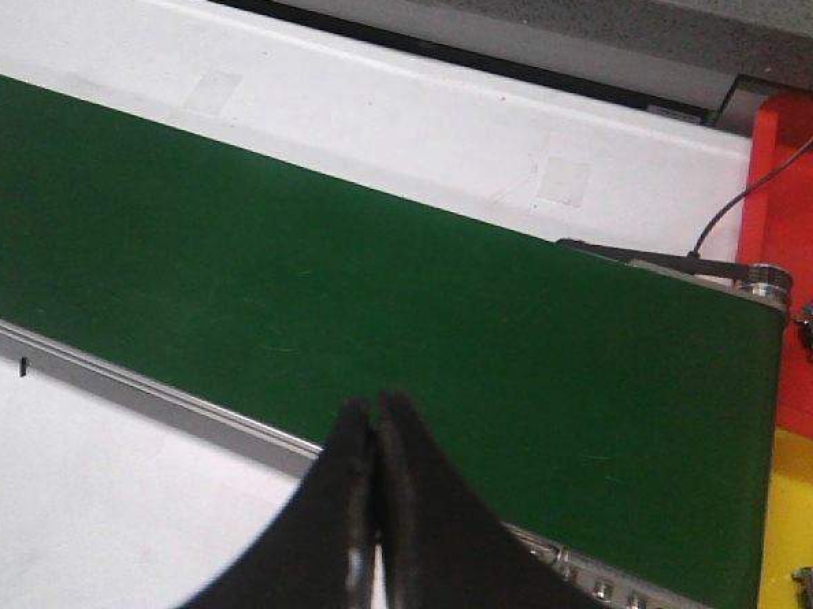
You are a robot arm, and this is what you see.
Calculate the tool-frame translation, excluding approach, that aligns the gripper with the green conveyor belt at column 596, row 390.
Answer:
Shift 10 cm right and 9 cm down.
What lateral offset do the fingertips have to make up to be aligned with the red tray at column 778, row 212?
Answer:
26 cm right or so.
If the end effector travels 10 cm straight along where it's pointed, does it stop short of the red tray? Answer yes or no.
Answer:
Yes
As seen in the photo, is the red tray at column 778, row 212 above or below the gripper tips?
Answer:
In the photo, the red tray at column 778, row 212 is above the gripper tips.
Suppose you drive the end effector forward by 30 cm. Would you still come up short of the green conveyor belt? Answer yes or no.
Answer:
No
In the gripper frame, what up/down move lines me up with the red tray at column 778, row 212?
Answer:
Move 5 cm down.
